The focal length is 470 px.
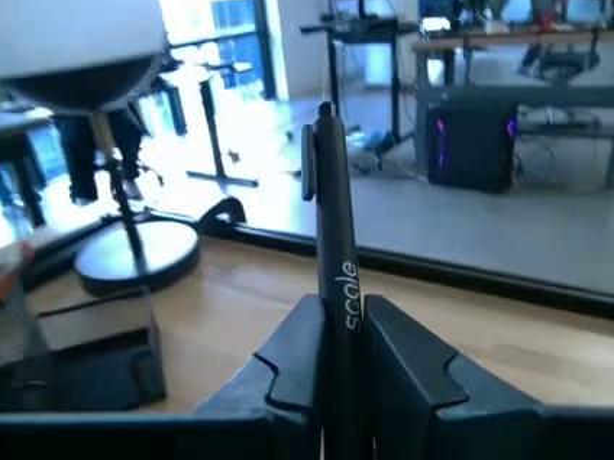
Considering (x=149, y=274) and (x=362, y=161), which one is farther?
(x=362, y=161)

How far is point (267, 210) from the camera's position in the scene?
3.020 metres

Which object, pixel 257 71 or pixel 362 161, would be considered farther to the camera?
pixel 257 71

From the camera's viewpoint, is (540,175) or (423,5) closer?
(540,175)

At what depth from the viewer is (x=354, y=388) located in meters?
0.090

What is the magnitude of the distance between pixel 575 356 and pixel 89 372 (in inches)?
16.88

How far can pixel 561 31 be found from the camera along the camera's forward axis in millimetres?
2709

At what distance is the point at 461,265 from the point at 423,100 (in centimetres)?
288.3

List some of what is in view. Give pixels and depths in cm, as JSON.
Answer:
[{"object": "dark pen", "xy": [329, 191], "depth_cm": 11.8}, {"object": "lamp", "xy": [51, 33], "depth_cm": 42.4}]

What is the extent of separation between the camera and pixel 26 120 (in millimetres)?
872

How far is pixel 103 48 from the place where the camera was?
0.444 m

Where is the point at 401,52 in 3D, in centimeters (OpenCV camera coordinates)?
(72.7, -136.1, 362.9)

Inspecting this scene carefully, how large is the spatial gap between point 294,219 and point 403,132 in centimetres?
147.3

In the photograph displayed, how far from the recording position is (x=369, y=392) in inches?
3.41

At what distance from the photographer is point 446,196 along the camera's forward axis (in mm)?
3007

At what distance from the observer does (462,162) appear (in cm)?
305.0

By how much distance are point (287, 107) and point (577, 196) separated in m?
3.369

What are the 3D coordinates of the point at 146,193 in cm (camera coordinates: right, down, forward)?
(-118.2, -27.2, 345.2)
